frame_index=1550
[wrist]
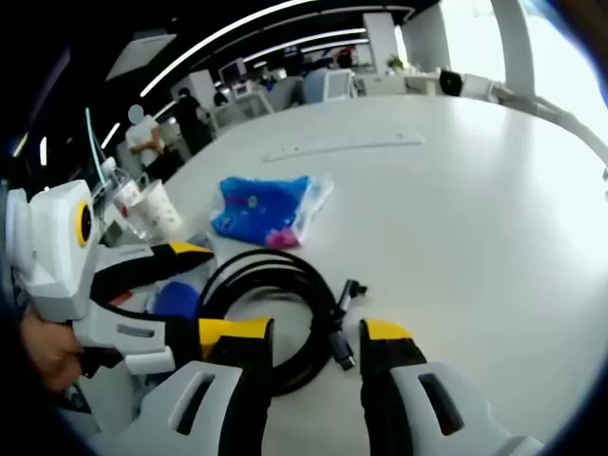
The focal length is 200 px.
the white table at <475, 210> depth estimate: 6.3 inches
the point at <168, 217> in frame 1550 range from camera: 10.2 inches
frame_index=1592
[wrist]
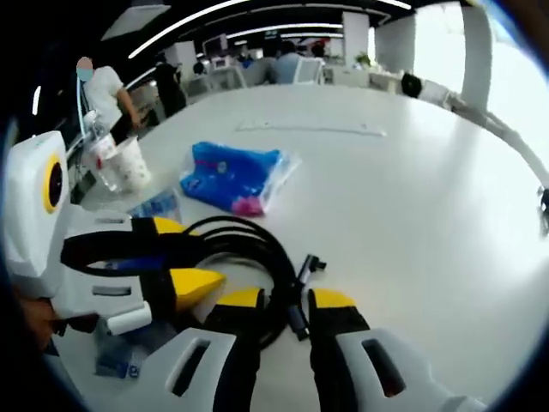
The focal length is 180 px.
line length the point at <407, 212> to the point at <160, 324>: 10.1 inches
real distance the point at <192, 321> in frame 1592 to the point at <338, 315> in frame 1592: 4.3 inches
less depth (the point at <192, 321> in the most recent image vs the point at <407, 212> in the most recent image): the point at <192, 321> in the most recent image
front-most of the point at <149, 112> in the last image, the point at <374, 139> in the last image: the point at <374, 139> in the last image
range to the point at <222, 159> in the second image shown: 8.4 inches
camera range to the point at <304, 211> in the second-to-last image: 7.4 inches
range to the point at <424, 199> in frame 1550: 7.5 inches
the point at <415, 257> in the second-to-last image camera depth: 5.8 inches
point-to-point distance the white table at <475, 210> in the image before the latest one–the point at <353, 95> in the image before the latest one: 112.2 inches
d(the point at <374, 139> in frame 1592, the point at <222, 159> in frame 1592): 9.9 inches
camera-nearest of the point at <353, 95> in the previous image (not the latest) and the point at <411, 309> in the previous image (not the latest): the point at <411, 309> in the previous image (not the latest)
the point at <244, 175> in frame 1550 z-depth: 13.5 inches
